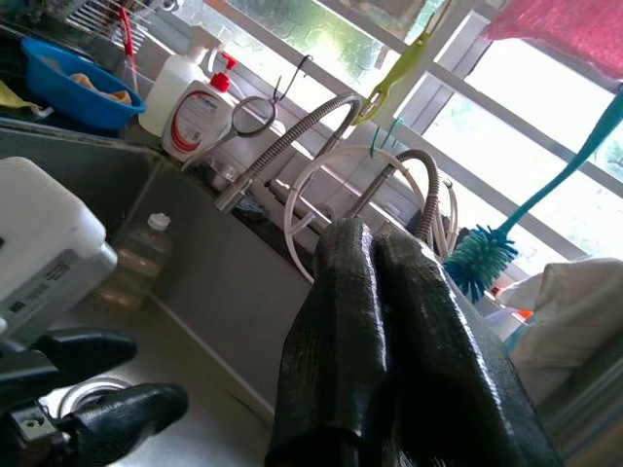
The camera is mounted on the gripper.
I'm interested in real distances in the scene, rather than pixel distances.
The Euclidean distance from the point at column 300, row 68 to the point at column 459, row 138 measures 29.7 cm.
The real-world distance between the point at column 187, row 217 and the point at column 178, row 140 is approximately 13.1 cm.
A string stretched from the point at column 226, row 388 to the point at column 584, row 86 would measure 71.4 cm.
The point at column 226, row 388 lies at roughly 64.0 cm from the camera.
